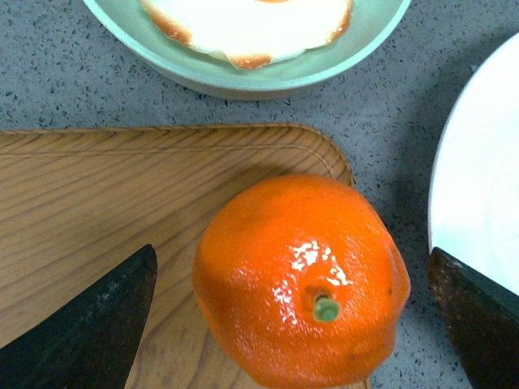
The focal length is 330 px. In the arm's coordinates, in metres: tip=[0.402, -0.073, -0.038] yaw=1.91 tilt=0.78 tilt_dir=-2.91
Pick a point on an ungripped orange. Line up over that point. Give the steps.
Ungripped orange: at (300, 279)
Where the gripper would land: (291, 258)
Error right in the picture ≈ 0.000 m
Error up in the picture ≈ -0.006 m
Picture right, in the arm's axes = (cos(yaw), sin(yaw)) = (cos(1.91), sin(1.91)) = (-0.333, 0.943)
Picture up, in the arm's axes = (-sin(yaw), cos(yaw)) = (-0.943, -0.333)
Move = error right × picture right + error up × picture up = 0.000 × (-0.333, 0.943) + (-0.006) × (-0.943, -0.333) = (0.006, 0.002) m
Target = tip + move = (0.402, -0.073) + (0.006, 0.002) = (0.408, -0.071) m
Length of the move = √(0.006² + 0.002²) = 0.006 m
Lined up before the move (within 0.02 m)? 0.006 < 0.02, so yes
